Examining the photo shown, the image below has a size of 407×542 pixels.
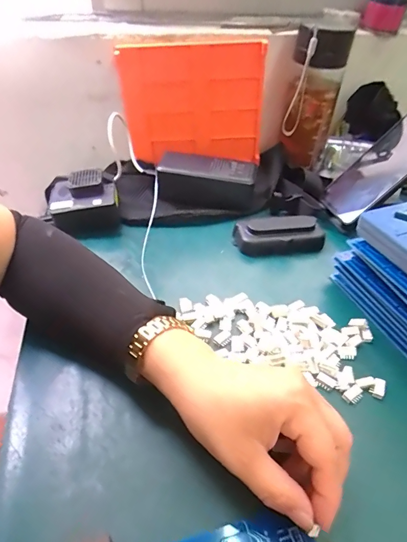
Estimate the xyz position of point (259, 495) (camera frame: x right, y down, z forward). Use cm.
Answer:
(3.3, 13.2, 21.7)

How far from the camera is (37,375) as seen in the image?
0.314 meters

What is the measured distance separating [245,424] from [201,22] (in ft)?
1.746

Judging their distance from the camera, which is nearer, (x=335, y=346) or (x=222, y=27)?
(x=335, y=346)

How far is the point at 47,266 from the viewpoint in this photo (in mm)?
341

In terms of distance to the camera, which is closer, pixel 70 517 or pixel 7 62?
pixel 70 517

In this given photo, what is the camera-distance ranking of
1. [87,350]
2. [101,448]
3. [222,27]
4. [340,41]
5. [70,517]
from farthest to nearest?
[222,27]
[340,41]
[87,350]
[101,448]
[70,517]

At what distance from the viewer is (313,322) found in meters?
0.358

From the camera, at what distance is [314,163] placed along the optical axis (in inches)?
21.44

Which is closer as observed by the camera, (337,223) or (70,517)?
(70,517)

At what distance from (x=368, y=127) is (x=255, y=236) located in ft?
0.988

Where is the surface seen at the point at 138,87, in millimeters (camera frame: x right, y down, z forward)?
(-89, -252, 508)

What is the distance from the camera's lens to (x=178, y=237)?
18.53 inches

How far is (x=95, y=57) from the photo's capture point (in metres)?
0.485

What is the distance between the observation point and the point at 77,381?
0.311 m

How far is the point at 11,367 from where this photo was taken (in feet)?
2.856

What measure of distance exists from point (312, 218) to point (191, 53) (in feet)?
0.860

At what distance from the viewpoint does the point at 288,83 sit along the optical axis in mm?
528

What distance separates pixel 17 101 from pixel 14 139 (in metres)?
0.055

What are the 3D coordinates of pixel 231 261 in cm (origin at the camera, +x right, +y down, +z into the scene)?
(3.4, -1.2, 44.1)

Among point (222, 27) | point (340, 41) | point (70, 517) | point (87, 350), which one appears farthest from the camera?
point (222, 27)

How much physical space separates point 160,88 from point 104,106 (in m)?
0.083

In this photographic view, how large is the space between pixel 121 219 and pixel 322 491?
37.7cm
